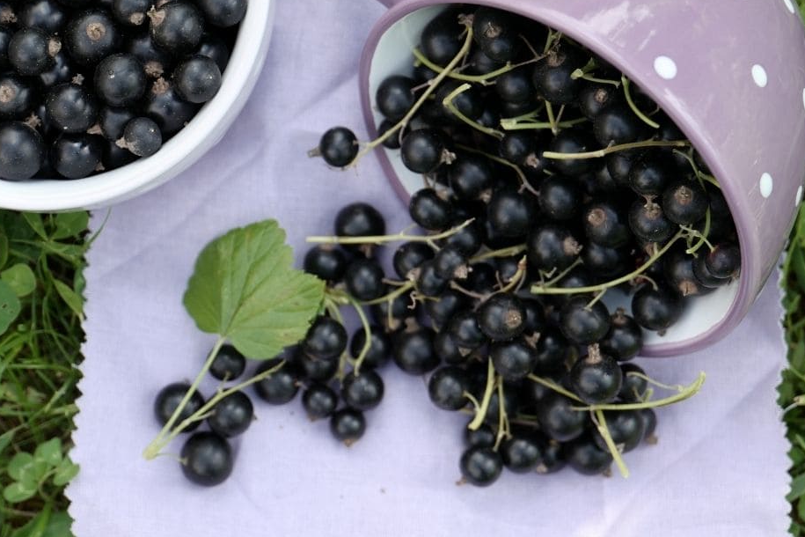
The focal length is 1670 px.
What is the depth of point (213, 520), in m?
0.440
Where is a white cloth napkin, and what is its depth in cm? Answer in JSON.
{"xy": [396, 488], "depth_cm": 44.1}
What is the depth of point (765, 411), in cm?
44.2
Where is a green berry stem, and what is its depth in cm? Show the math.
Location: (611, 149)
Edges: (545, 158), (686, 142)
Size in the image = sqrt((686 - 545)^2 + (158 - 142)^2) = 142 px
Real size ≈ 3.3 cm
Distance = focal length * real size / size in the image = 1670 * 3.3 / 142 = 38.8 cm
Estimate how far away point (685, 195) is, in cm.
38.0
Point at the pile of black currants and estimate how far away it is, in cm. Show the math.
Location: (498, 260)
Edges: (199, 483), (663, 116)
Size in the image = sqrt((663 - 199)^2 + (483 - 116)^2) = 592 px
Real size ≈ 14.9 cm
Distance = focal length * real size / size in the image = 1670 * 14.9 / 592 = 42.0 cm
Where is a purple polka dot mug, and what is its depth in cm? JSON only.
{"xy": [627, 21], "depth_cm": 36.5}
